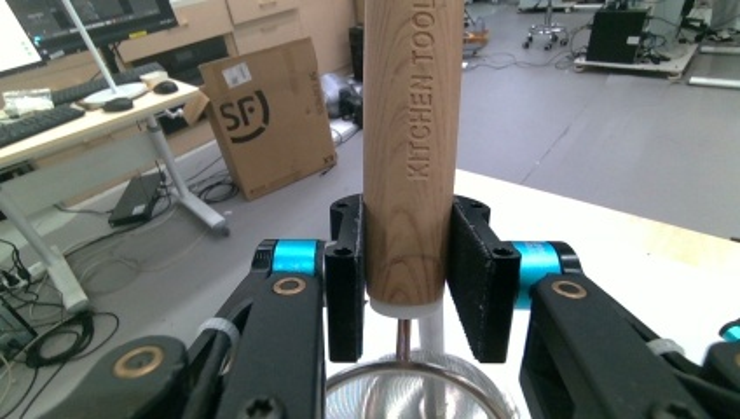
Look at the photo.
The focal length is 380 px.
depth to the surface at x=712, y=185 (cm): 165
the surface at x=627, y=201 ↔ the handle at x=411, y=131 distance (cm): 190
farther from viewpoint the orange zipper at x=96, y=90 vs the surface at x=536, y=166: No orange zipper in this image.
